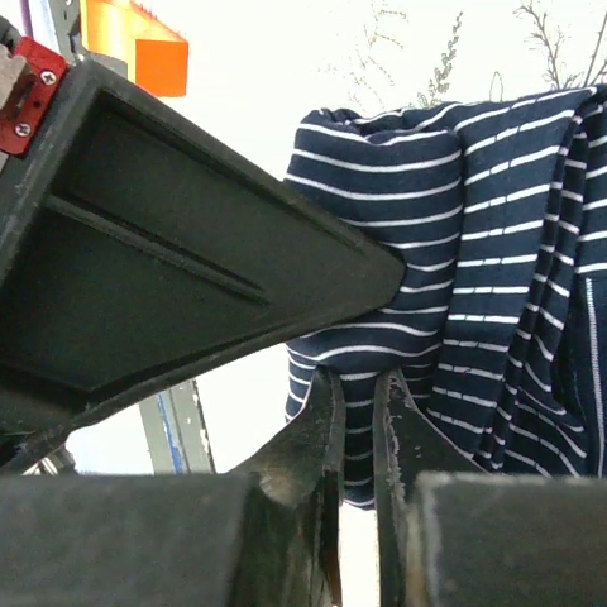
[request] How far the fingers are from the cloth @ (488, 186)?
A: 9.6 cm B: 15.4 cm C: 6.0 cm D: 3.7 cm
[reply] C
